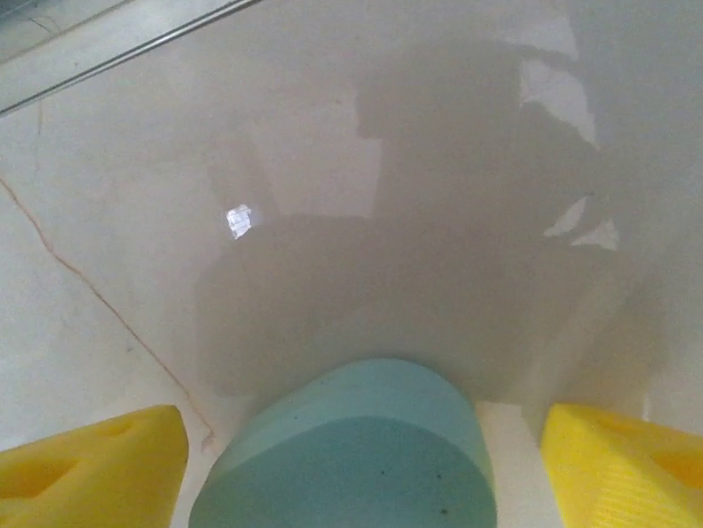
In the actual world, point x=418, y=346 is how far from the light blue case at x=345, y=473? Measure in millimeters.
~30 mm.

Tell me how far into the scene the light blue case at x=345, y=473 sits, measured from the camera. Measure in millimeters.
~71 mm.

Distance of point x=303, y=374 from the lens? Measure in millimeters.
~98 mm.

